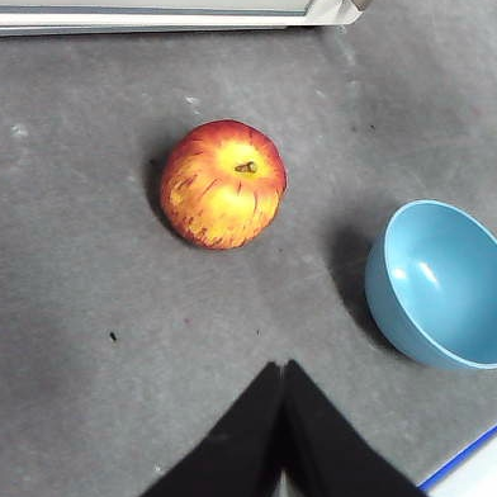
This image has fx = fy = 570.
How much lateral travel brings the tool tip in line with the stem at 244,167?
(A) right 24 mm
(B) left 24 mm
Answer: B
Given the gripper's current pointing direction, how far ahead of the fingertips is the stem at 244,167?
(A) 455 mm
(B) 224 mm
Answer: B
